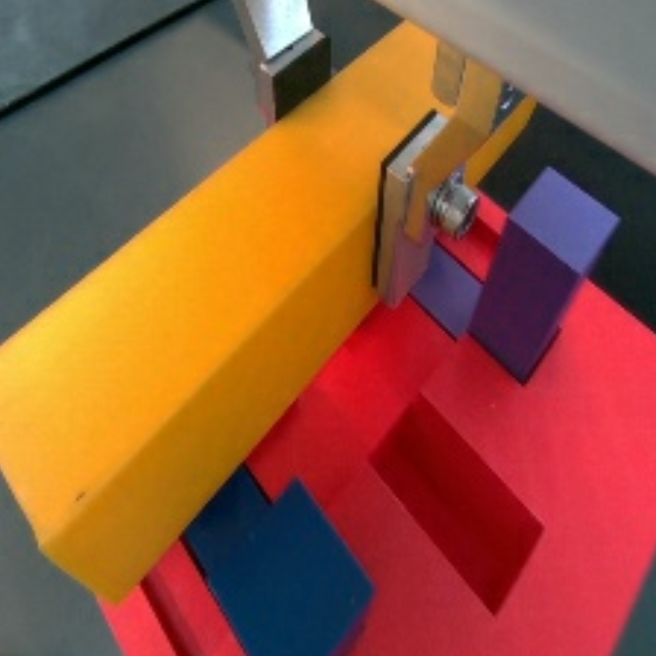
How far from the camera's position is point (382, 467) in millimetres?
229

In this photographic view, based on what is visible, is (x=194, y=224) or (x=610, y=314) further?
(x=610, y=314)

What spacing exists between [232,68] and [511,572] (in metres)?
0.349

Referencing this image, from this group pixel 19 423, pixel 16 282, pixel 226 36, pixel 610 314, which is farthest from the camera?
pixel 226 36

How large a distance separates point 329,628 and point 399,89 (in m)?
0.114

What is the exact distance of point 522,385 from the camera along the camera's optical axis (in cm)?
20.0

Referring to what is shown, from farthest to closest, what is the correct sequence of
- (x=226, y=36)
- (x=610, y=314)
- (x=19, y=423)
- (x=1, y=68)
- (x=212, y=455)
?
(x=226, y=36) > (x=1, y=68) > (x=610, y=314) > (x=212, y=455) > (x=19, y=423)

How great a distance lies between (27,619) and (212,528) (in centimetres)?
10.2

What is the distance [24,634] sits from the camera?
202mm

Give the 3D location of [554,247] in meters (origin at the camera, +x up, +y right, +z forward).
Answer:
(0.021, 0.080, 0.161)

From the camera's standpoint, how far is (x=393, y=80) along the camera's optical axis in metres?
0.140

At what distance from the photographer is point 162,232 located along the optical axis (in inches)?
4.22

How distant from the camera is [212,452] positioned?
10.7 cm

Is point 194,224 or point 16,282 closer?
point 194,224

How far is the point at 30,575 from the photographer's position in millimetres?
212

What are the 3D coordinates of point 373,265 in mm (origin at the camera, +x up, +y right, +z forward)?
(14, 13, 131)

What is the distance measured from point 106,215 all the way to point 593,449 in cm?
30.4

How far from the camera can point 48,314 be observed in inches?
3.72

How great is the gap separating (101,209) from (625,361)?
319 millimetres

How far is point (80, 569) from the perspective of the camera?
87mm

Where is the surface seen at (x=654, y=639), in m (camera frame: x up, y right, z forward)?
(-0.106, 0.148, 0.208)

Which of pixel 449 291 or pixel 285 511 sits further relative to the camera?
pixel 449 291

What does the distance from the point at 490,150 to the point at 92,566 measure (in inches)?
6.43
